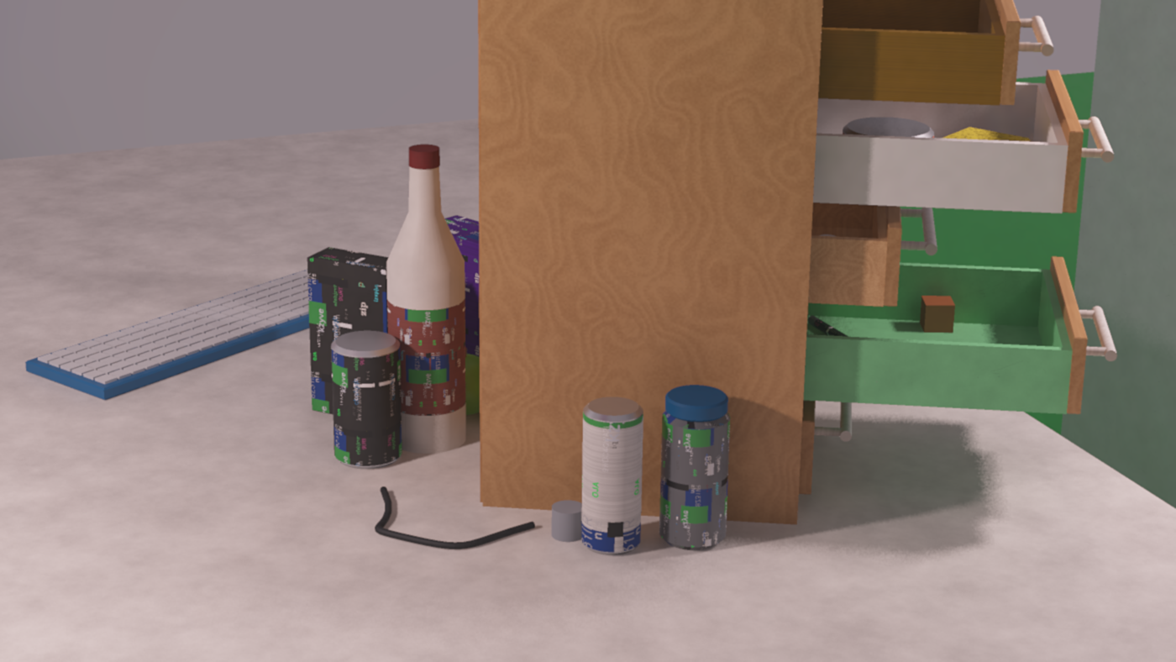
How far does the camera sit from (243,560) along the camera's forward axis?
6.338 ft

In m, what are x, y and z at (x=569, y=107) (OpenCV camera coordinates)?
(-0.016, -0.194, 1.910)

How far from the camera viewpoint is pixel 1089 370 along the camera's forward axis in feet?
14.120

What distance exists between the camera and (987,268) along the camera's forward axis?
2.183 meters

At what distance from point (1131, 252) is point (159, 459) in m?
2.471

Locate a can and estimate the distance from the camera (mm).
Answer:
(366, 399), 2097 mm

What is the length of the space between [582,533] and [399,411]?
10.43 inches

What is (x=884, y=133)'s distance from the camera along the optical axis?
2.022 meters

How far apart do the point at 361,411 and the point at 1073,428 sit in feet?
8.431

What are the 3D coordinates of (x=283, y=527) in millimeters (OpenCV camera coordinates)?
(-278, 179, 1999)

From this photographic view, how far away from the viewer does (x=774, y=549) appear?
1.968 metres

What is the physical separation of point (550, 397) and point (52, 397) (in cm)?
60.0

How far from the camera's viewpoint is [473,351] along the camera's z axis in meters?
2.309

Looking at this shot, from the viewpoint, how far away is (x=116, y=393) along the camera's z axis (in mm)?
2294

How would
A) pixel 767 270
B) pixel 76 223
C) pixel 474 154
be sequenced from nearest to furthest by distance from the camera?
pixel 767 270 < pixel 76 223 < pixel 474 154

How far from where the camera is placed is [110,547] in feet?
6.411

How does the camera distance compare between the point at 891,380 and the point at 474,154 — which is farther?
the point at 474,154

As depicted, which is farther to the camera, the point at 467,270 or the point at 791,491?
the point at 467,270
